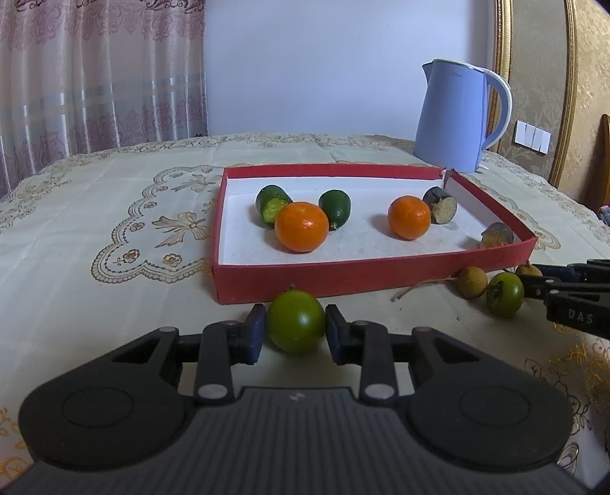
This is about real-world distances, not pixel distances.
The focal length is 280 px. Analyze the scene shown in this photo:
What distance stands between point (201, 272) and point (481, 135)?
1.903 feet

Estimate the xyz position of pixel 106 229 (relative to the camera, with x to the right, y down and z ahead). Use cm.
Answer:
(-20.6, -1.3, 25.7)

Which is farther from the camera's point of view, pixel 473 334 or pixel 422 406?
pixel 473 334

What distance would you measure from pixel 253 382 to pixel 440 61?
611 millimetres

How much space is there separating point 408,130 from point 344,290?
1073 mm

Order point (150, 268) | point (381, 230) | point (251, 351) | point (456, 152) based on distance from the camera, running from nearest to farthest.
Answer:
point (251, 351), point (150, 268), point (381, 230), point (456, 152)

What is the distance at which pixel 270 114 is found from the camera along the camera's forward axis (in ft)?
3.804

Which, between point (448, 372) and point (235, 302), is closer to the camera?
point (448, 372)

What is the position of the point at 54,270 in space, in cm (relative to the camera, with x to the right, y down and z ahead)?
(-22.8, 2.7, 19.4)

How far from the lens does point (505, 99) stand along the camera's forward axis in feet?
1.326

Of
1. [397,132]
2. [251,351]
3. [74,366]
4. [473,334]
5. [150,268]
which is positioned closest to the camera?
[251,351]

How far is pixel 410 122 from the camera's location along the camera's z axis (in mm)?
1024

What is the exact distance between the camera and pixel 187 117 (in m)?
1.184

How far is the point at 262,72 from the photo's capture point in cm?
106.2

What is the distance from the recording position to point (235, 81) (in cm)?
110.7

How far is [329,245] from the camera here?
0.250 meters

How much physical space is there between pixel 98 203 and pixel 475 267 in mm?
431

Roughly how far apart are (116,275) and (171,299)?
0.213ft

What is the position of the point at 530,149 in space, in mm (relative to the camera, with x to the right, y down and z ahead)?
(903, -355, 777)

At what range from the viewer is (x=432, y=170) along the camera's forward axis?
367mm

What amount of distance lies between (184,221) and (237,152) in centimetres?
25.2

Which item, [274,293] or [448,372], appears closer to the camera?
[448,372]

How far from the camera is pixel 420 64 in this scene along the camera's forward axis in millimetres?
876
